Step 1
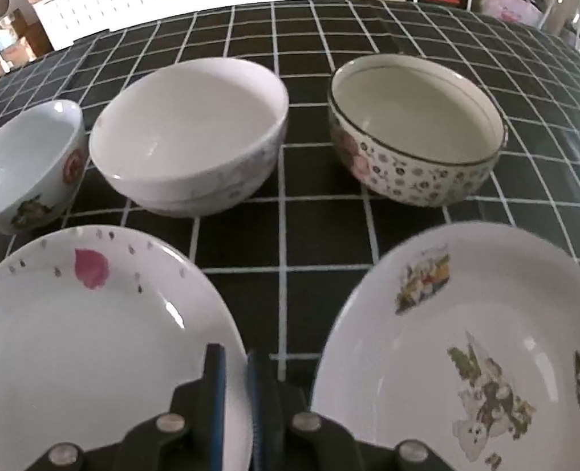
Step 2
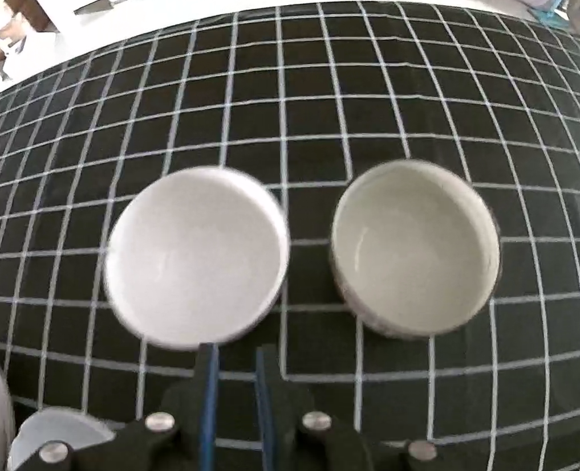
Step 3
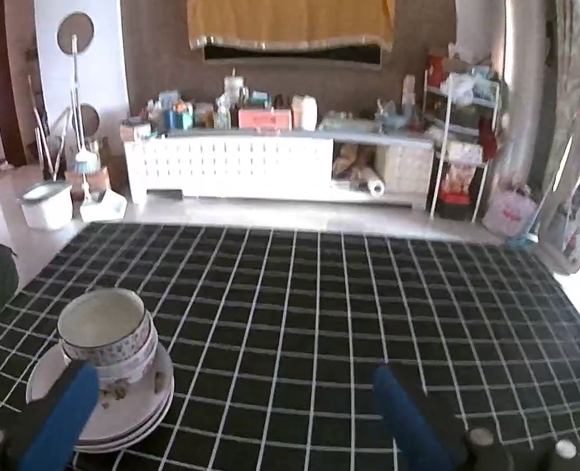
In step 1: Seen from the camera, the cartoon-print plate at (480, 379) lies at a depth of 14.4 cm.
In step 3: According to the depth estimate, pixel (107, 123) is 202.9 cm from the camera.
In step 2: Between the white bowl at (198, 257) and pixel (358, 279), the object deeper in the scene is the white bowl at (198, 257).
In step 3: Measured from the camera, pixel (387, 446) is 33.6 cm away.
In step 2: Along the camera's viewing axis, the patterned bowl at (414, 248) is 19.5 cm out.
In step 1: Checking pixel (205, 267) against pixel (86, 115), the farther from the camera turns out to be pixel (86, 115).
